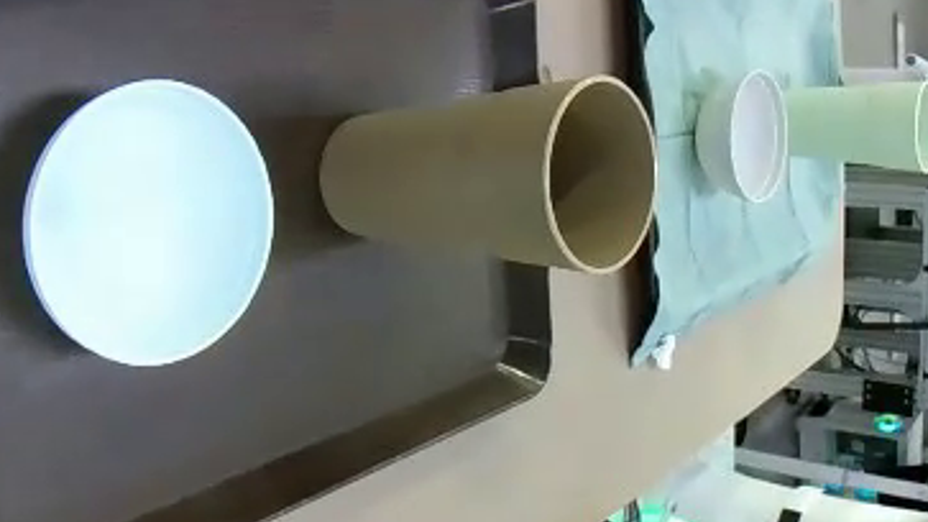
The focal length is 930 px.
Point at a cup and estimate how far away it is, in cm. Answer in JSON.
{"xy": [535, 175], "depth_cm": 36.8}
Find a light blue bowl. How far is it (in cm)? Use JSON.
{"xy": [149, 193], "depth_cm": 34.4}
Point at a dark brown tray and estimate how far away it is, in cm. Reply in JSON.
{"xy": [93, 469], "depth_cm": 38.2}
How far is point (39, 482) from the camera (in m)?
0.360
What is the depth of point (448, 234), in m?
0.423
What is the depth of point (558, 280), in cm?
66.2
